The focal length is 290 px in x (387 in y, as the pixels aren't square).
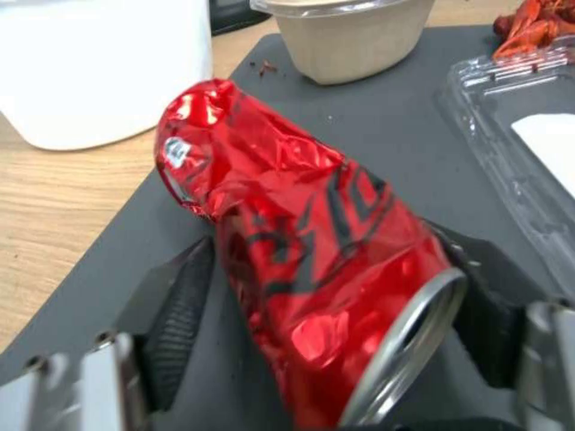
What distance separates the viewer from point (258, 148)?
0.12 metres

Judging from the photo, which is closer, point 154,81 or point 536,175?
point 536,175

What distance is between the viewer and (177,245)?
0.499ft

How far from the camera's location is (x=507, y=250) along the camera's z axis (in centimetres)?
12.6

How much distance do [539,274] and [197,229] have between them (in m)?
0.16

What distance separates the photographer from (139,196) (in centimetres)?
18.6

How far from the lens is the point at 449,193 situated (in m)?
0.15

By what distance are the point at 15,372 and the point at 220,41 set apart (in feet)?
1.22

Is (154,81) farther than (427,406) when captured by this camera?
Yes

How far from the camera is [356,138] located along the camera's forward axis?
0.20m

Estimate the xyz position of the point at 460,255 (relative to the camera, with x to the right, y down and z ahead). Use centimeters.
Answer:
(5.8, 0.9, 9.6)

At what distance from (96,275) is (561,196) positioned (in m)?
0.23

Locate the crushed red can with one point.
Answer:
(300, 251)

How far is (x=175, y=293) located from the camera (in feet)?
0.32

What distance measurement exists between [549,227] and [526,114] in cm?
8.9

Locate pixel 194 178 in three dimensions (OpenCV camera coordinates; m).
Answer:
(-0.039, -0.013, 0.125)

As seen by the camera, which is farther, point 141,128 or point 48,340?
point 141,128

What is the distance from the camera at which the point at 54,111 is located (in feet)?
0.70
